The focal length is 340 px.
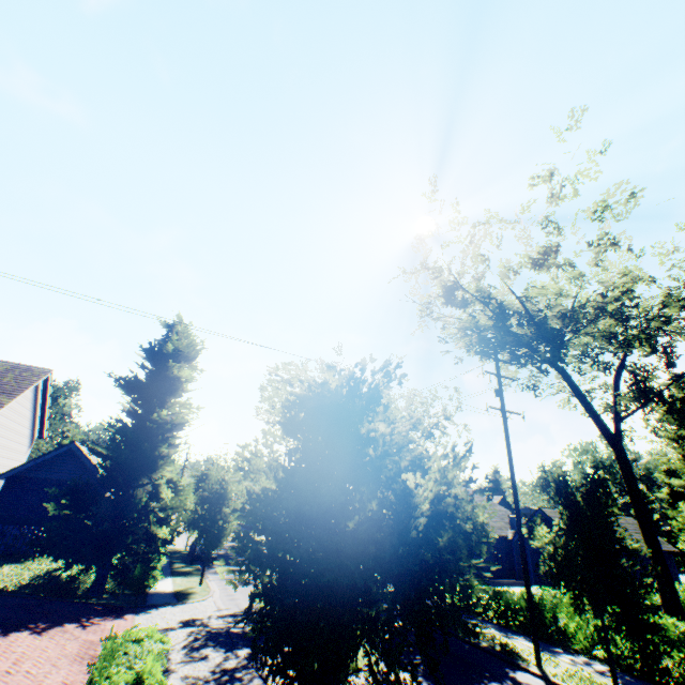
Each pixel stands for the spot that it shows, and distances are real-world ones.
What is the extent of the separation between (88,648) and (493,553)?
31812 mm

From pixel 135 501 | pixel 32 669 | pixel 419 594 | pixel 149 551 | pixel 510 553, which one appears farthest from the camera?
pixel 510 553

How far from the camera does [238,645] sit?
38.9 feet

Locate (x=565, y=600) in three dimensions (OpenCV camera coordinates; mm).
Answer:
(9860, 11421, 15133)

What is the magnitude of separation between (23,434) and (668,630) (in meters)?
38.2

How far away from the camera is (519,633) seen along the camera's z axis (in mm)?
15383

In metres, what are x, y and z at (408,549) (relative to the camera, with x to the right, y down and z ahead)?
(0.97, 3.06, 5.05)

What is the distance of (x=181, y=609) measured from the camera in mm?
15195

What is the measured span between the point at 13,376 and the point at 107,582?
1660 cm

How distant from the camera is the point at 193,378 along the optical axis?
20.2 meters

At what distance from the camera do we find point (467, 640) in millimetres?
13984

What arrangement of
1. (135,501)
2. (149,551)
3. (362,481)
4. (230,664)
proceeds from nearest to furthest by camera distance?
(362,481), (230,664), (135,501), (149,551)

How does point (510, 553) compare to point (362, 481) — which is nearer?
point (362, 481)

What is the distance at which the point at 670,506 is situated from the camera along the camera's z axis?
52031 mm

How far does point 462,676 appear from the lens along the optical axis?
10.9 m

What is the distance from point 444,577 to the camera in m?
4.73

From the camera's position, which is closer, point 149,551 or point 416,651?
point 416,651

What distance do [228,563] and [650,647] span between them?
2649 cm

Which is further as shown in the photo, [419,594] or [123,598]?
[123,598]

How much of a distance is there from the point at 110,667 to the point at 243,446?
15.2 ft

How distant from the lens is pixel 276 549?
16.1ft

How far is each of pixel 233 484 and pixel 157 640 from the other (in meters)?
15.0

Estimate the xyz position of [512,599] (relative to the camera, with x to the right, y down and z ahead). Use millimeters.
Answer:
(8149, 12366, 16453)
